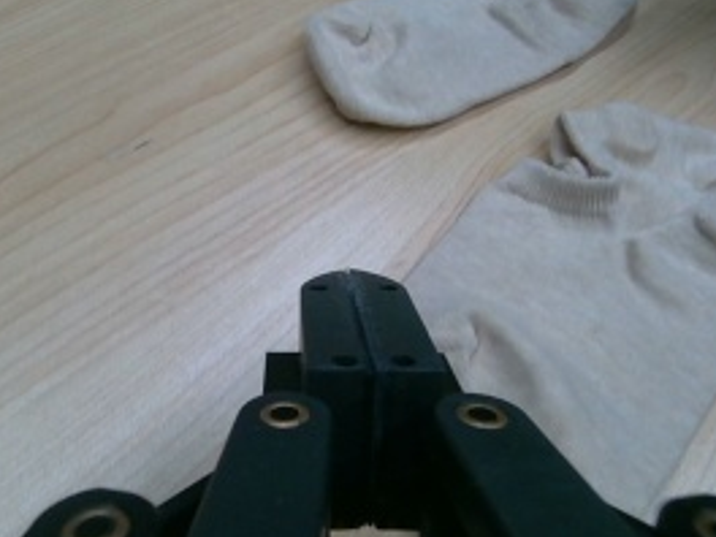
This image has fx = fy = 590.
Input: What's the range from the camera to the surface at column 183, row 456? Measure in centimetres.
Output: ~13.5 cm
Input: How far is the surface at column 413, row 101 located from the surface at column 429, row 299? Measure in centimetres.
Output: ~8.8 cm
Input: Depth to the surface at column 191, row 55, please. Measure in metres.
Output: ~0.224 m
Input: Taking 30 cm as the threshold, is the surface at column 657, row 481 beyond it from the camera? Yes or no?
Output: No
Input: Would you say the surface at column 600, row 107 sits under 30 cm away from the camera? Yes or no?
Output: Yes
